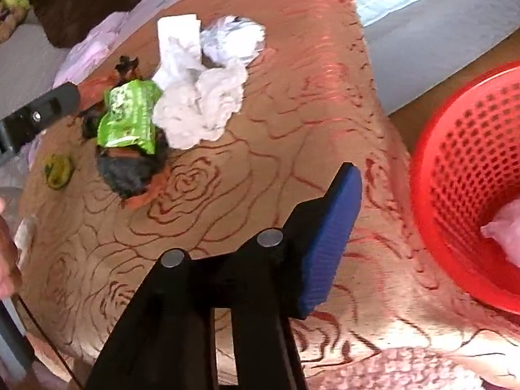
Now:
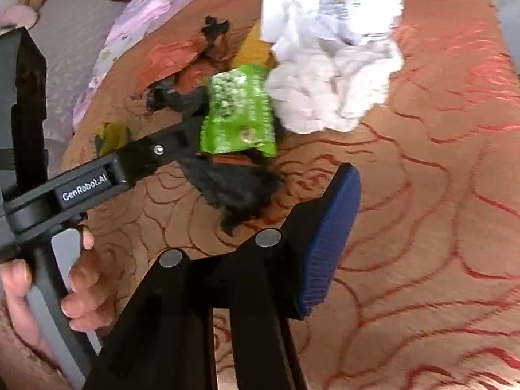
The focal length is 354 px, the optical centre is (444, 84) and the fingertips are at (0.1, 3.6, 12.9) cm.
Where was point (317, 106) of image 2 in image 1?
[189, 126]
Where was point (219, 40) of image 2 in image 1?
[129, 74]
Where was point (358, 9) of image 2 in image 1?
[227, 39]
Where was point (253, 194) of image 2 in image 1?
[140, 179]
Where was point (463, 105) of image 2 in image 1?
[297, 107]
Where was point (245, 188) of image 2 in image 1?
[135, 174]
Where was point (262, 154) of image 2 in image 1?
[145, 151]
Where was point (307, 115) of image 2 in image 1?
[184, 135]
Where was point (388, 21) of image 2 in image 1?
[252, 46]
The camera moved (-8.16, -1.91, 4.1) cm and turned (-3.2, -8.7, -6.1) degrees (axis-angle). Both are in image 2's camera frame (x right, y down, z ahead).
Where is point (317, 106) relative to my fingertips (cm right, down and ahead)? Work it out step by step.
In image 1: (189, 126)
Lens distortion: too large to triangulate
Depth by eye ~ 19.9 cm
Right of the camera ~ -7.5 cm
Down from the camera ~ 1.3 cm
Offset = (right, down, depth) - fingertips = (-7.5, 1.3, 19.9) - (0.1, 3.6, 12.9) = (-7.6, -2.3, 7.0) cm
Is that point where the fingertips would close? no
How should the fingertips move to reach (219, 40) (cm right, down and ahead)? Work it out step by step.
In image 1: (129, 74)
Lens distortion: too large to triangulate
Depth by eye ~ 24.0 cm
Right of the camera ~ -18.0 cm
Down from the camera ~ -3.5 cm
Offset = (right, down, depth) - fingertips = (-18.0, -3.5, 24.0) - (0.1, 3.6, 12.9) = (-18.1, -7.1, 11.1) cm
Is that point where the fingertips would close? no
